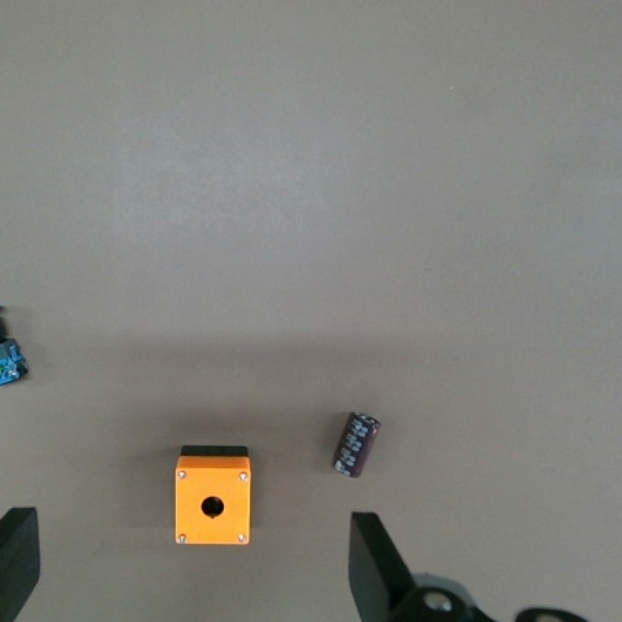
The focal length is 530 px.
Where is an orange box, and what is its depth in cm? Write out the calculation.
Pixel: (213, 474)
Edge pixels: (213, 446), (213, 543)
Apparent span = 543 - 446 = 97 px
True span ~ 9.3 cm
Distance from the camera = focal length * true span / apparent span = 530 * 9.3 / 97 = 50.8 cm
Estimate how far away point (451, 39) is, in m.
0.503
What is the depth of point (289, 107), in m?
0.512
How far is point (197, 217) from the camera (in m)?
0.527
